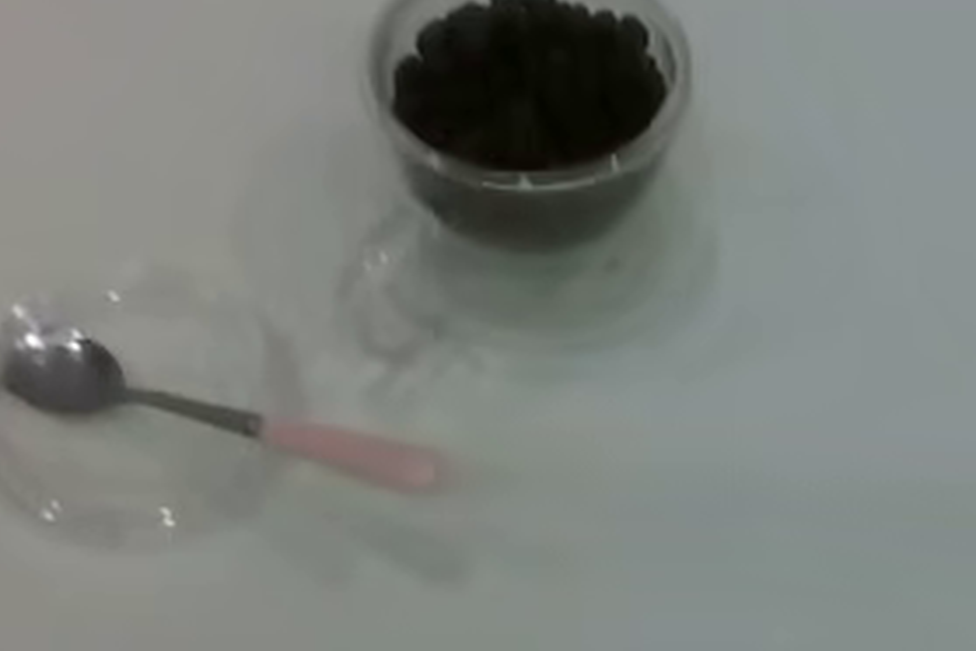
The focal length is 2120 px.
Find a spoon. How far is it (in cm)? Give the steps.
Pixel: (57, 372)
Endpoints: (3, 352), (418, 490)
Span in the image = √((418 - 3)² + (490 - 352)²) = 437 px
Actual span ≈ 12.4 cm
Distance = focal length × actual span / span in the image = 2120 × 12.4 / 437 = 60.2 cm
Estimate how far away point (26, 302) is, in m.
0.615
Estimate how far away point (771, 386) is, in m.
0.615
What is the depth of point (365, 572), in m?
0.576
